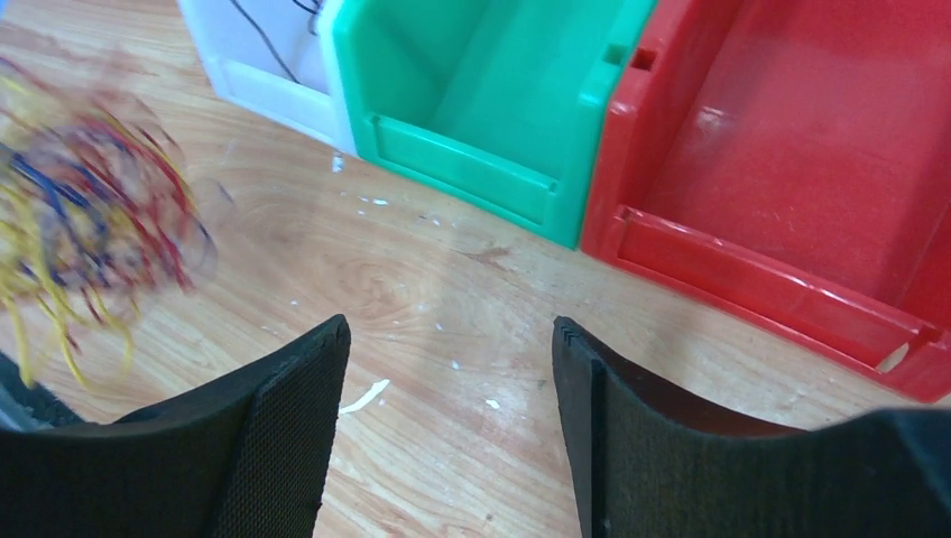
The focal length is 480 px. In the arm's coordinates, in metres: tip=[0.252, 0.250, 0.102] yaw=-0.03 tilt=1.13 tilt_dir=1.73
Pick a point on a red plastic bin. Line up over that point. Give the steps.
Red plastic bin: at (771, 187)
Going straight down, the gripper lands at: (527, 346)
Error right in the image ≈ 0.106 m
Error up in the image ≈ 0.061 m
Image right, in the arm's axes = (cos(yaw), sin(yaw)) = (cos(-0.03), sin(-0.03)) = (1.000, -0.030)
Image up, in the arm's axes = (-sin(yaw), cos(yaw)) = (0.030, 1.000)
Move = error right × image right + error up × image up = 0.106 × (1.000, -0.030) + 0.061 × (0.030, 1.000) = (0.108, 0.058) m
New position = tip + move = (0.252, 0.250) + (0.108, 0.058) = (0.360, 0.308) m
Distance to move = √(0.108² + 0.058²) = 0.123 m
Already lined up (within 0.02 m)? 0.123 ≥ 0.02, so no
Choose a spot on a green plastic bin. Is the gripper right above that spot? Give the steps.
Green plastic bin: at (480, 77)
Going straight down, the gripper lands at: (527, 346)
Error right in the image ≈ -0.019 m
Error up in the image ≈ 0.140 m
Image right, in the arm's axes = (cos(yaw), sin(yaw)) = (cos(-0.03), sin(-0.03)) = (1.000, -0.030)
Image up, in the arm's axes = (-sin(yaw), cos(yaw)) = (0.030, 1.000)
Move = error right × image right + error up × image up = -0.019 × (1.000, -0.030) + 0.140 × (0.030, 1.000) = (-0.015, 0.141) m
New position = tip + move = (0.252, 0.250) + (-0.015, 0.141) = (0.237, 0.391) m
Distance to move = √((-0.015)² + 0.141²) = 0.142 m
Lined up (within 0.02 m)? 0.142 ≥ 0.02, so no
